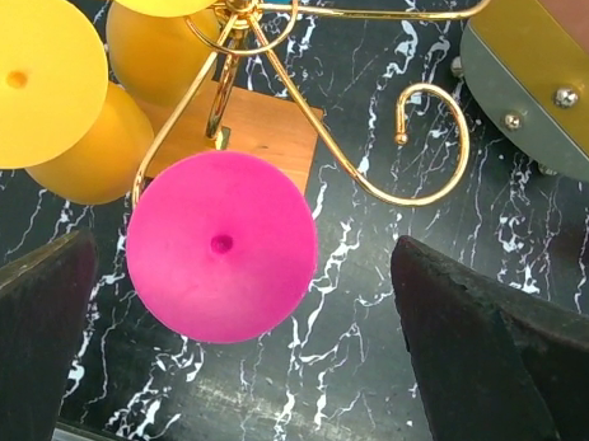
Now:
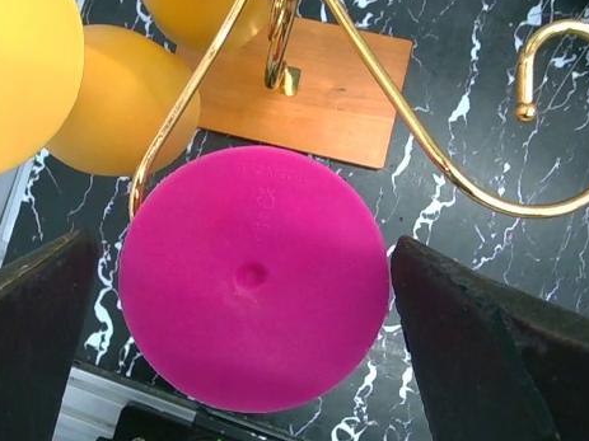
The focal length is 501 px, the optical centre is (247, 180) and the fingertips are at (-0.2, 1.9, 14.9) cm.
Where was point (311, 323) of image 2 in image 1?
[267, 281]
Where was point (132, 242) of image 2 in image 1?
[136, 217]
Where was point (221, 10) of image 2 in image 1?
[190, 68]
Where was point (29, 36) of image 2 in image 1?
[66, 68]
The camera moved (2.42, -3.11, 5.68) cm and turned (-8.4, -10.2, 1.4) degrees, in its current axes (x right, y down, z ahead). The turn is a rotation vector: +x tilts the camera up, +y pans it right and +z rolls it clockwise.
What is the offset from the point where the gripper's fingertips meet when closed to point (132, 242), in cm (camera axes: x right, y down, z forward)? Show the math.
Same point in image 1: (136, 217)
Lens distortion: small
Corrected for the turn = (136, 217) rotated by (8.4, 10.2, -1.4) degrees = (227, 145)
Disparity in y = 145 - 242 = -97 px
Pixels from centre = 145 - 180 = -35 px
Depth = (focal length × move down - pixels from centre × move ahead) / disparity = (501 × (-3.11) - (-35) × 5.68) / (-97) = (-1558.11 - (-198.8)) / (-97) = -1359.31 / (-97) = 14.0 cm
Right of the camera = (x - centre x) × depth / focal length = (132 - 247) × 14.0 / 501 = -3.2 cm
Down from the camera = (y - centre y) × depth / focal length = (242 - 180) × 14.0 / 501 = 1.7 cm
From the fingertips = (right, down, depth) - fingertips = (-3.2, 1.7, 14.0) - (-0.2, 1.9, 14.9) = (-3.0, -0.2, -0.9) cm
Between the fingers? maybe
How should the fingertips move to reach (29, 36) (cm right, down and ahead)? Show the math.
Same point in image 1: (66, 68)
Lens distortion: small
Corrected for the turn = (66, 68) rotated by (8.4, 10.2, -1.4) degrees = (153, -2)
Disparity in x = 153 - 29 = 124 px
Pixels from centre = 153 - 247 = -94 px
Depth = (focal length × move right - pixels from centre × move ahead) / disparity = (501 × 2.42 - (-94) × 5.68) / 124 = (1212.42 - (-533.92)) / 124 = 1746.34 / 124 = 14.1 cm
Right of the camera = (x - centre x) × depth / focal length = (29 - 247) × 14.1 / 501 = -6.1 cm
Down from the camera = (y - centre y) × depth / focal length = (36 - 180) × 14.1 / 501 = -4.1 cm
From the fingertips = (right, down, depth) - fingertips = (-6.1, -4.1, 14.1) - (-0.2, 1.9, 14.9) = (-5.9, -6.0, -0.8) cm
Between the fingers? no
